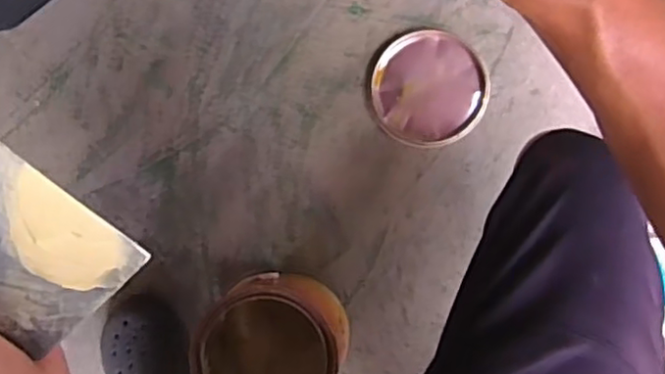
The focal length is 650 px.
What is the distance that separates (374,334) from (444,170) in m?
0.228

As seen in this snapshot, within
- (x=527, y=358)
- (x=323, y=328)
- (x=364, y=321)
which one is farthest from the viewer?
(x=364, y=321)

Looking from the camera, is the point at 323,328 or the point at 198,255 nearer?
the point at 323,328

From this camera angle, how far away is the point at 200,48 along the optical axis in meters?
0.868

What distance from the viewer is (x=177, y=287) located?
2.836 feet

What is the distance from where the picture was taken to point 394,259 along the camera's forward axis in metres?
0.835

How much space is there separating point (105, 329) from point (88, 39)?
1.276ft

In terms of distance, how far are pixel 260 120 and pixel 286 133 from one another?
4.0cm

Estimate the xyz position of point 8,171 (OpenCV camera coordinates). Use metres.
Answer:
(-0.164, -0.008, 0.330)

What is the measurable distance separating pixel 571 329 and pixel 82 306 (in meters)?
0.388

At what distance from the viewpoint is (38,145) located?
891mm

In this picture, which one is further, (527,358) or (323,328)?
(323,328)

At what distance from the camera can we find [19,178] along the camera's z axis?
332 mm

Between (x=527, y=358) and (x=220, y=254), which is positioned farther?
(x=220, y=254)

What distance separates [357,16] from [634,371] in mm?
537

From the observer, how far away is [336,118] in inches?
33.27

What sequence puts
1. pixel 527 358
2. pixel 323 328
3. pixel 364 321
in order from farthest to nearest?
pixel 364 321 > pixel 323 328 > pixel 527 358

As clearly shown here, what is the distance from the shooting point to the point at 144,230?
0.867 metres

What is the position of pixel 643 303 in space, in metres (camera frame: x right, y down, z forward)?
(0.275, 0.103, 0.576)

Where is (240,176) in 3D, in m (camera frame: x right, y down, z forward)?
(-0.120, -0.013, 0.855)

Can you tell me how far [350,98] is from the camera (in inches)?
33.18

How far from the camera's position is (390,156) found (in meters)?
0.838

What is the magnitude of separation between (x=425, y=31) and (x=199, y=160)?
1.109 ft
